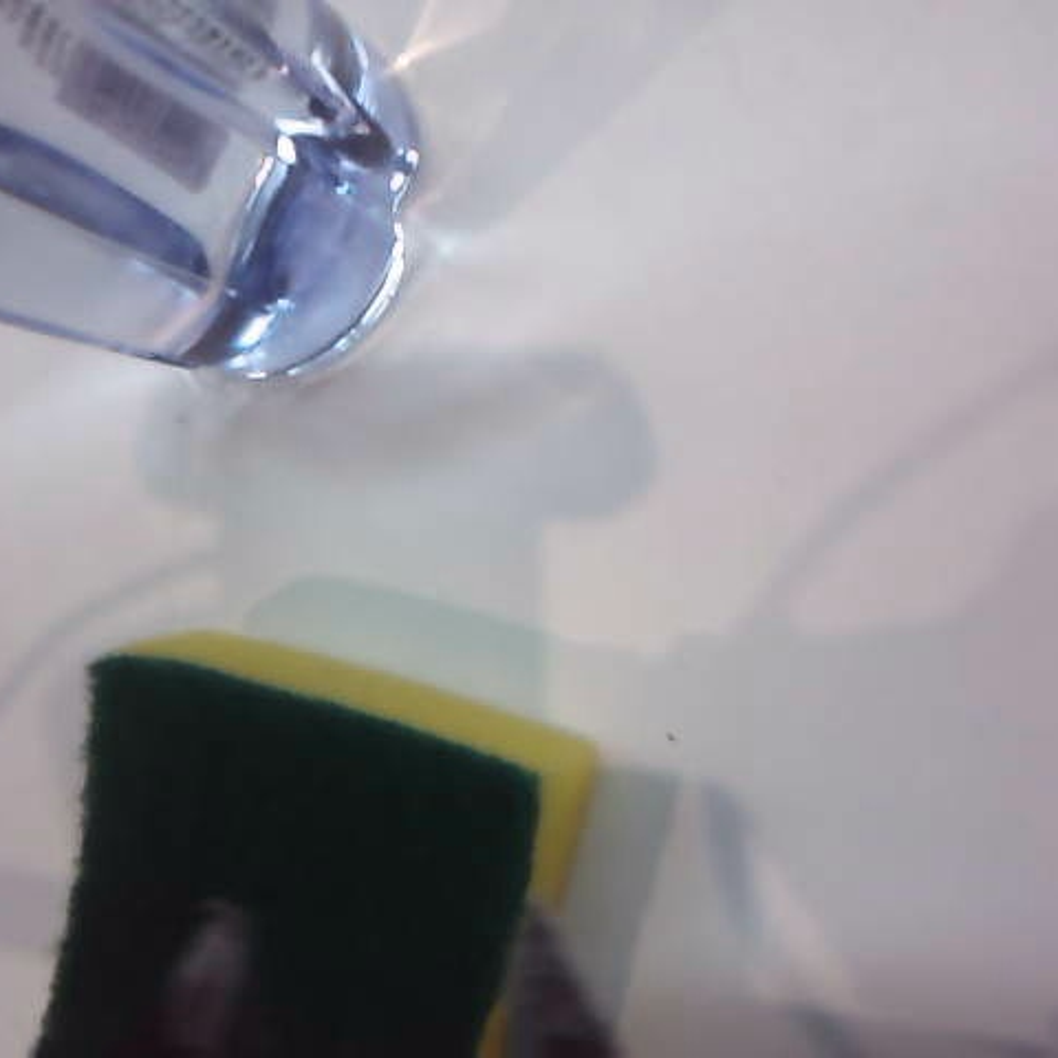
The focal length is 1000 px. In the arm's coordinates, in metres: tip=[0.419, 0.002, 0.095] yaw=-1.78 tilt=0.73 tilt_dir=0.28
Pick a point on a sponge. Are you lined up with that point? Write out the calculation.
Sponge: at (320, 862)
Going straight down, the gripper lands at: (515, 844)
Error right in the image ≈ -0.028 m
Error up in the image ≈ -0.005 m
Image right, in the arm's axes = (cos(yaw), sin(yaw)) = (cos(-1.78), sin(-1.78)) = (-0.208, -0.978)
Image up, in the arm's axes = (-sin(yaw), cos(yaw)) = (0.978, -0.208)
Move = error right * image right + error up * image up = -0.028 * (-0.208, -0.978) + (-0.005) * (0.978, -0.208) = (0.001, 0.028) m
Goal = tip + move = (0.419, 0.002) + (0.001, 0.028) = (0.420, 0.030) m
Length of the move = sqrt(0.001^2 + 0.028^2) = 0.028 m
Lined up (within 0.02 m)? 0.028 >= 0.02, so no
